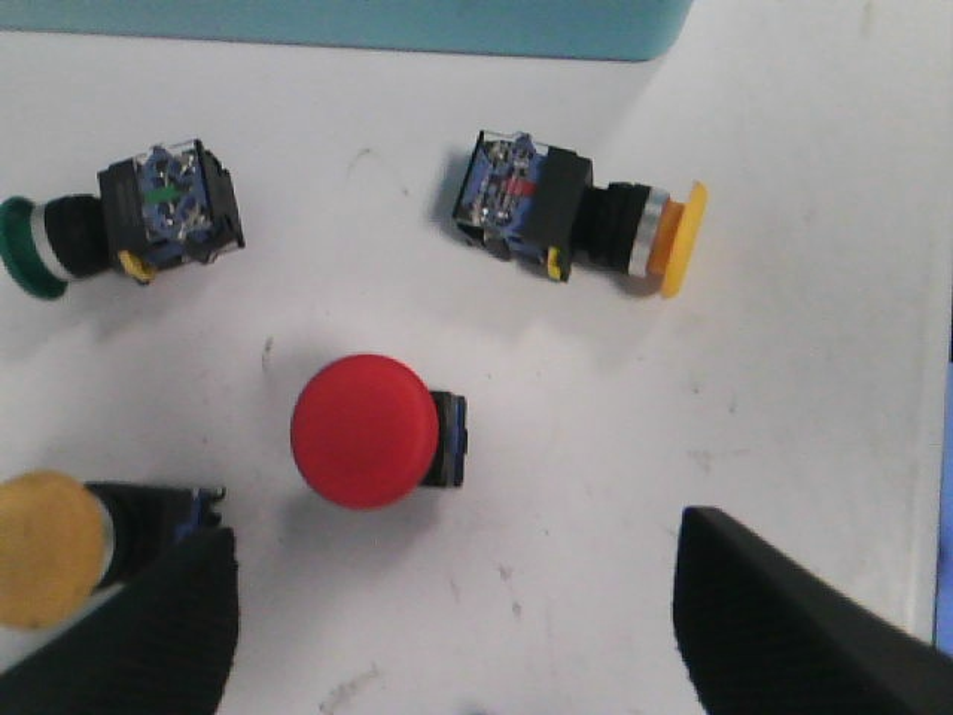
Not the length, the width: how wide is the red button (centimetres)? Digits only.
Answer: 3.8
Work out how far the red button is from the camera's viewpoint. In centimetres, please. Digits only.
Answer: 18.6
